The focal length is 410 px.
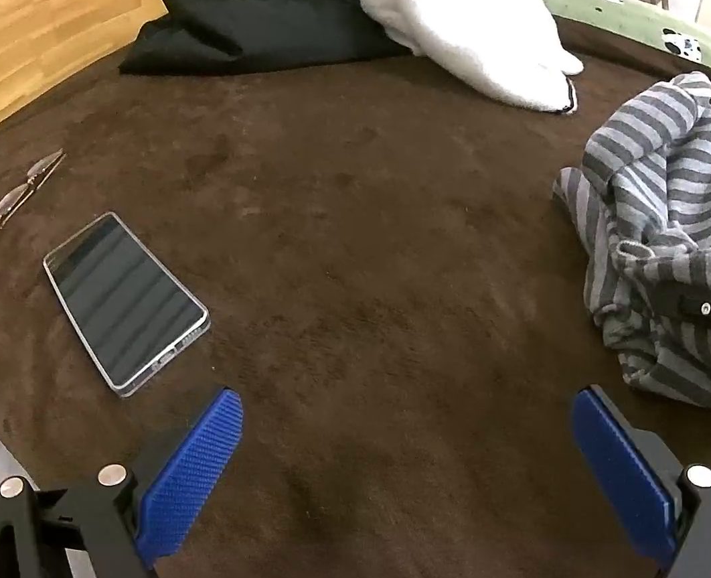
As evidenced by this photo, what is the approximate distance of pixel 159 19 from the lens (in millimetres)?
622

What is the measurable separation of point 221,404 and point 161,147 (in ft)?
1.23

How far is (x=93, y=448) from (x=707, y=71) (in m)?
1.07

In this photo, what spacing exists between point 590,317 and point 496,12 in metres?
0.47

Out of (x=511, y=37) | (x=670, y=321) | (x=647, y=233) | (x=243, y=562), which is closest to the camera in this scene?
(x=243, y=562)

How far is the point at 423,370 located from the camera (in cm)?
21.0

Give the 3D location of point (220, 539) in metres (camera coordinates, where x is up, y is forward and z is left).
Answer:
(-0.109, 0.149, 0.062)

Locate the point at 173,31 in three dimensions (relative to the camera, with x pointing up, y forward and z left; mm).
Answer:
(429, 554, 326)

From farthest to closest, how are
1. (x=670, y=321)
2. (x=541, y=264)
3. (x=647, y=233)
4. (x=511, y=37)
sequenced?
(x=511, y=37) > (x=541, y=264) > (x=647, y=233) > (x=670, y=321)

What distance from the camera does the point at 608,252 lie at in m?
0.22

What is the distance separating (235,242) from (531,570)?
0.870 ft

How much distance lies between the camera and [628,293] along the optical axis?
200 mm

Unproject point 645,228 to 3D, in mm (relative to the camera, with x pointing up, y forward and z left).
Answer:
(36, 201, -173)

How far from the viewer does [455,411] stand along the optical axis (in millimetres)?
193

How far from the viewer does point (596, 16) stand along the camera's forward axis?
1.951ft

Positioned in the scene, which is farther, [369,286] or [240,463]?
[369,286]

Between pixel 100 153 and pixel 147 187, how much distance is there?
0.13 meters

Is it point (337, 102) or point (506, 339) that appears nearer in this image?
point (506, 339)

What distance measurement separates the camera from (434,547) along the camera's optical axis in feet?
0.48

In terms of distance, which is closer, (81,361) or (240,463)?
(240,463)

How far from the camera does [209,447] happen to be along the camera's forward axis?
92 millimetres

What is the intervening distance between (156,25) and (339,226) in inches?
26.71

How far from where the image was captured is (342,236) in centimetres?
28.5
